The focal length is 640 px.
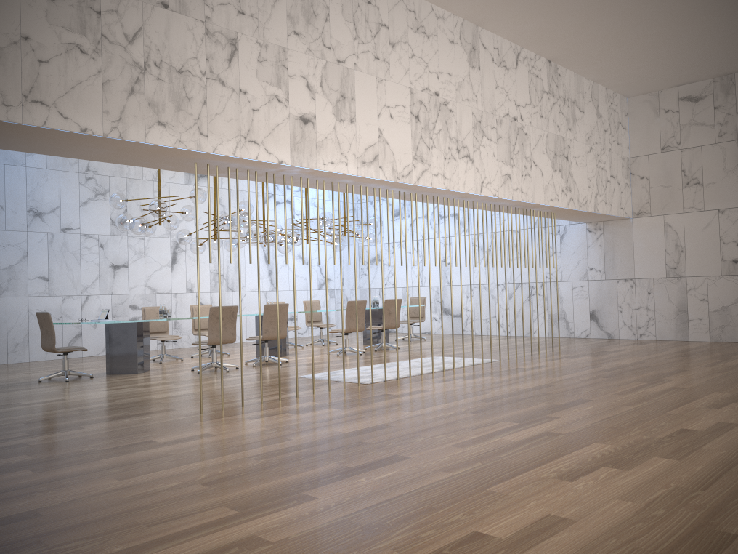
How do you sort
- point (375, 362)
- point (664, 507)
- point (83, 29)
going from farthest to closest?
1. point (375, 362)
2. point (83, 29)
3. point (664, 507)

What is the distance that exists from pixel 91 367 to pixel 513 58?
8.62 meters

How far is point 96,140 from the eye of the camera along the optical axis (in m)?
5.53

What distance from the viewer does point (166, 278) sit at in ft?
47.4

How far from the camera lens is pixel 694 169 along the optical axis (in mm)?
12449

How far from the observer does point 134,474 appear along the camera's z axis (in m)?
4.16

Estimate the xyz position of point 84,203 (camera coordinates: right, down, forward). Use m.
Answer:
(-5.82, -1.51, 13.19)

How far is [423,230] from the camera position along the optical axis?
8812 mm

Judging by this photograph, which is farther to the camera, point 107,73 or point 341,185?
point 341,185

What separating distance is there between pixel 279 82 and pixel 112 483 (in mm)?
4374

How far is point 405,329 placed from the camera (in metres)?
17.6

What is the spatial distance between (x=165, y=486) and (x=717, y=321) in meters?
11.4

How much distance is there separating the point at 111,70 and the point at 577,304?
11.2 metres

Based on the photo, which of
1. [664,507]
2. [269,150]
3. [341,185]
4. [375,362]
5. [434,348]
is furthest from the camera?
[434,348]

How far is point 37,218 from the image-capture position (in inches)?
493

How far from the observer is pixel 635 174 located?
13241mm

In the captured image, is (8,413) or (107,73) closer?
(107,73)

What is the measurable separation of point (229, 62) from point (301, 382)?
13.3 ft

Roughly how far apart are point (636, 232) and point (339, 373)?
7.63m

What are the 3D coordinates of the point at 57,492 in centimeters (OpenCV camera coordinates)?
(-184, 127, 382)

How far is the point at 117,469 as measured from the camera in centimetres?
430

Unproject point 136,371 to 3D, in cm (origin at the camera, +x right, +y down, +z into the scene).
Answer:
(-355, 144, 985)
